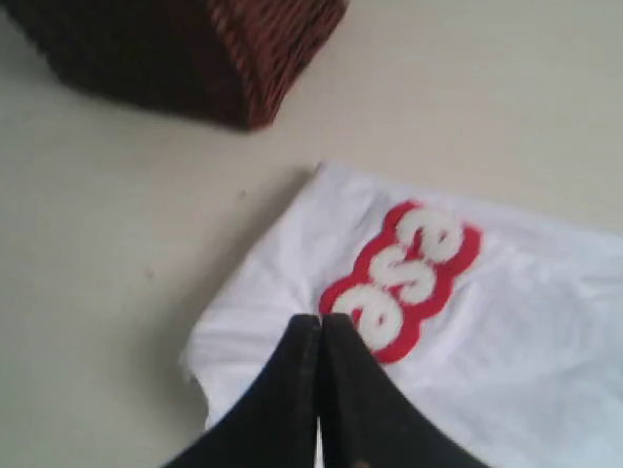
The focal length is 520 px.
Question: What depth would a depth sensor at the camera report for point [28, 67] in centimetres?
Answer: approximately 63.2 cm

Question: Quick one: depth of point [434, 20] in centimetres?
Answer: approximately 57.0 cm

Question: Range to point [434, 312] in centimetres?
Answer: approximately 35.3 cm

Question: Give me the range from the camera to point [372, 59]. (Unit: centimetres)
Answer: approximately 55.2 cm

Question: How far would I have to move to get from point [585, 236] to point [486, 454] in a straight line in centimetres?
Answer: approximately 17.8 cm

